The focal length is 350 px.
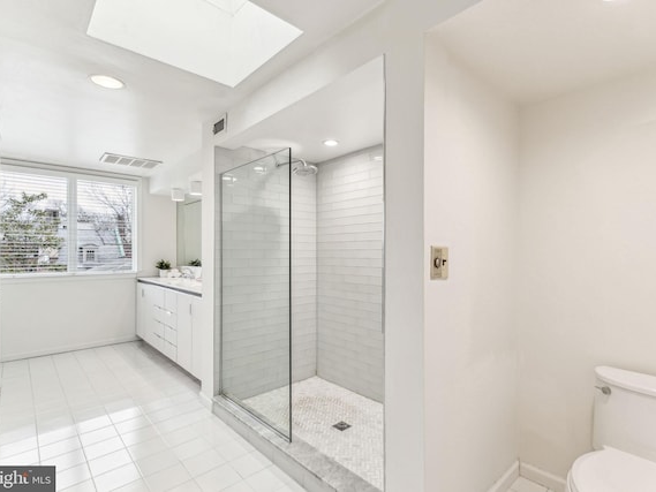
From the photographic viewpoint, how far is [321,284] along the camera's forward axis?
11.3ft

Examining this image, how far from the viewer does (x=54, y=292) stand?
448 cm

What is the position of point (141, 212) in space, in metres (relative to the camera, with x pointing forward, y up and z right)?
(5.11, 0.48, -2.66)

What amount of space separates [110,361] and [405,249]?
417 centimetres

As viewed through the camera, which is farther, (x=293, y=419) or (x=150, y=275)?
(x=150, y=275)

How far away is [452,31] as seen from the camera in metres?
1.34

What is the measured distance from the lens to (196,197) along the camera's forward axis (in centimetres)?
503

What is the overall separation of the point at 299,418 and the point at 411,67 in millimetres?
2432

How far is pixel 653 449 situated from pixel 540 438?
559mm

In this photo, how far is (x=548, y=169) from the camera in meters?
1.88

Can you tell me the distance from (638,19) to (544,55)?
0.31 metres

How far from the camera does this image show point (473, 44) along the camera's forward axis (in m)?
1.41

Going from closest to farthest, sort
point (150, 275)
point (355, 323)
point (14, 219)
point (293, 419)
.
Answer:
point (293, 419)
point (355, 323)
point (14, 219)
point (150, 275)

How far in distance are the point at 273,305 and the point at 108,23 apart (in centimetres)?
192

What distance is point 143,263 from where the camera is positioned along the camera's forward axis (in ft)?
16.7

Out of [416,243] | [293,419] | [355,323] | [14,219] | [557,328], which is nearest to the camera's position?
[416,243]

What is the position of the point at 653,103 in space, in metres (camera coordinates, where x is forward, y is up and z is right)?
(1.53, 0.66, 1.50)

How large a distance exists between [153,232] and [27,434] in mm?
3100

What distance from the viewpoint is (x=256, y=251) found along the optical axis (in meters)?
2.73

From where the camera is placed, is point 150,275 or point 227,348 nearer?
point 227,348

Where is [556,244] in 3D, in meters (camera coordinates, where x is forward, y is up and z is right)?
(1.84, 0.01, 1.25)

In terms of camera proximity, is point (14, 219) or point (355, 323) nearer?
point (355, 323)

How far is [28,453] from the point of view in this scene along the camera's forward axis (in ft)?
7.63
